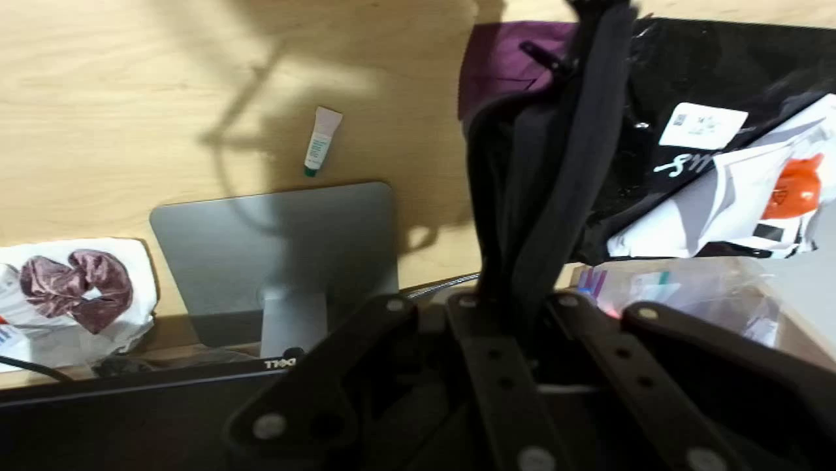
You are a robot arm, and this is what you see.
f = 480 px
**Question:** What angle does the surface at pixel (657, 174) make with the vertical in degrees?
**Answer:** 82

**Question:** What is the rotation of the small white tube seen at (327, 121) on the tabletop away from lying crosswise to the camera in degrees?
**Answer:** 70

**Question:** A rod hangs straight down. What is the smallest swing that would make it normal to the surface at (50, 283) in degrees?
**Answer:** 19

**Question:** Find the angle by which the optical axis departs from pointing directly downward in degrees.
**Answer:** 37

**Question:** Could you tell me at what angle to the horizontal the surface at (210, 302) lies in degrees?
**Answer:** 1

